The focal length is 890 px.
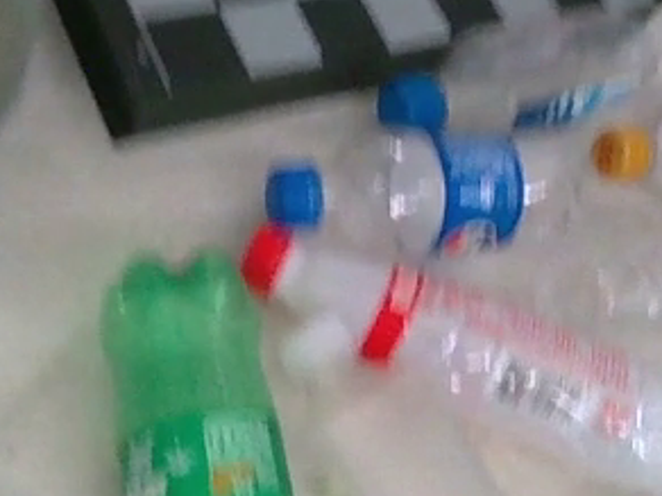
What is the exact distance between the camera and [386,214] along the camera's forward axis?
404 mm

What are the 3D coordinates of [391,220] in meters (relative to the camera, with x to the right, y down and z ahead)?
(0.027, -0.012, 0.404)

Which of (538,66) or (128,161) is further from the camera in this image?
(538,66)

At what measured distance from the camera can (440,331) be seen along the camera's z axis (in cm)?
37.3

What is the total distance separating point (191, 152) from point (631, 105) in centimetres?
28.5

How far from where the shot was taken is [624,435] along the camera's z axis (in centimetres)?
37.3

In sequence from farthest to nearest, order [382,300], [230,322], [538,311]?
[538,311] → [382,300] → [230,322]

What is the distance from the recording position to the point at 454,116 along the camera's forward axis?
0.445 metres

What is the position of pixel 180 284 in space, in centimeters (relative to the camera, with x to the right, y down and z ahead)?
(-5.6, 1.4, 33.0)

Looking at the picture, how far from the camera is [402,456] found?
0.336 meters

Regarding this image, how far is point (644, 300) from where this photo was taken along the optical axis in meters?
0.484

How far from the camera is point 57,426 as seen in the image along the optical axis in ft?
1.129

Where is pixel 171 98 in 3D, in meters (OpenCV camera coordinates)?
(-0.070, -0.065, 0.390)

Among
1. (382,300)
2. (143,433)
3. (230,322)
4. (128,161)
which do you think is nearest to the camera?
(143,433)

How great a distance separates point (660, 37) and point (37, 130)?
410 millimetres

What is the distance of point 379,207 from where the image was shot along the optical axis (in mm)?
403

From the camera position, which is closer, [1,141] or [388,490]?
[388,490]

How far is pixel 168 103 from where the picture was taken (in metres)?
0.394

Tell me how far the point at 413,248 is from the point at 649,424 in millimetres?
126

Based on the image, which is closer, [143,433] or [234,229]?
[143,433]

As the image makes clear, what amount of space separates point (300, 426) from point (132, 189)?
5.31 inches

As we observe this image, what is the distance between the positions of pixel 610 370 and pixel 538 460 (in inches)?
2.55

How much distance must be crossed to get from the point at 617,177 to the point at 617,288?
59 millimetres
